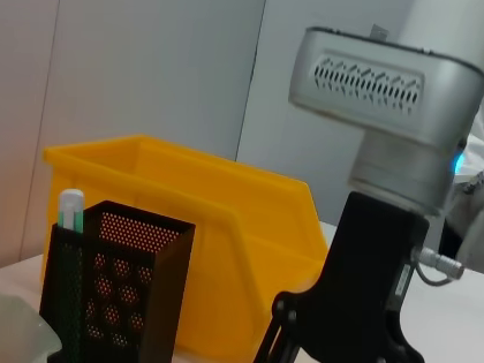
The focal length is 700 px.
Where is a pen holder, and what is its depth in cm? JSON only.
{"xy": [114, 282], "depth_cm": 42.8}
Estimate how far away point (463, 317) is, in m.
0.699
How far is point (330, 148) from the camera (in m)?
1.092
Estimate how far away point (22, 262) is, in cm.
64.0
